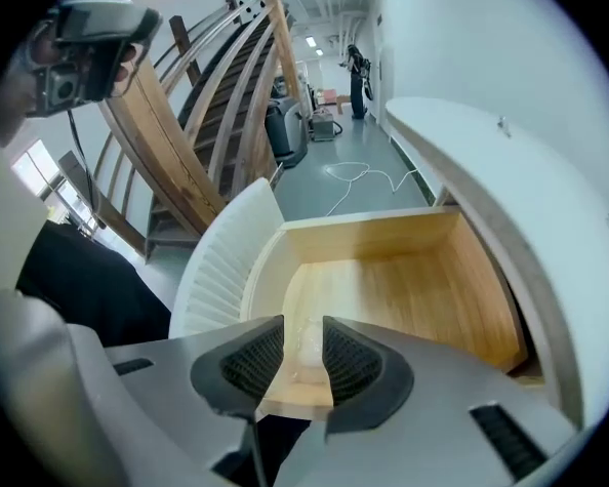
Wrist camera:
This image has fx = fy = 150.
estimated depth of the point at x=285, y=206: 128 centimetres
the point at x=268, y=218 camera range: 20 centimetres
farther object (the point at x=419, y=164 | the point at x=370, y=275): the point at x=419, y=164
